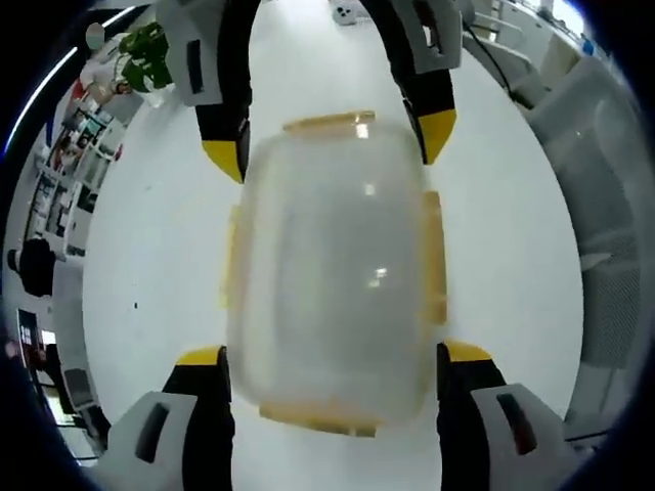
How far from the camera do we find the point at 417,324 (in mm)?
145

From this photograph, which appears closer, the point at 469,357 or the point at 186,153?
the point at 469,357

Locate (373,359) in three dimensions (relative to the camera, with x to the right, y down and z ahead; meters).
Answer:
(0.030, 0.085, 0.146)

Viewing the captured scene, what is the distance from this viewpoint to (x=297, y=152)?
0.688ft

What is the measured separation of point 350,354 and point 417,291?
0.227 ft

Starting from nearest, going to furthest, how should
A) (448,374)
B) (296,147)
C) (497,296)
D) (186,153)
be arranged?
(448,374)
(497,296)
(296,147)
(186,153)

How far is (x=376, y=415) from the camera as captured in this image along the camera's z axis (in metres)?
0.14

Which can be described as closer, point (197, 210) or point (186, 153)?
point (197, 210)

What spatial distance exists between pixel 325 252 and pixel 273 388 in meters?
0.13

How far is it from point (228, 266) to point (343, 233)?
0.12 metres

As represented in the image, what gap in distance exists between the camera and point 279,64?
0.908ft

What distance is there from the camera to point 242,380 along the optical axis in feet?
0.55

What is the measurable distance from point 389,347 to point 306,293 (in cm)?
7.7

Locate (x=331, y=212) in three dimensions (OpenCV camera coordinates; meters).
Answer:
(-0.001, -0.028, 0.179)

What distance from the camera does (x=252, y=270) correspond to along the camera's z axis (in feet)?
0.60

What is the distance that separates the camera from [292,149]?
0.21 meters

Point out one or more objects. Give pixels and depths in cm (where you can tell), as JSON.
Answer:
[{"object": "clear plastic container", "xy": [332, 271]}, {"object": "white table", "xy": [154, 286], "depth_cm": 22.3}, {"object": "grey mesh chair", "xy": [614, 257]}, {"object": "green plant", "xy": [144, 62]}]

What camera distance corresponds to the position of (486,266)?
0.475 ft
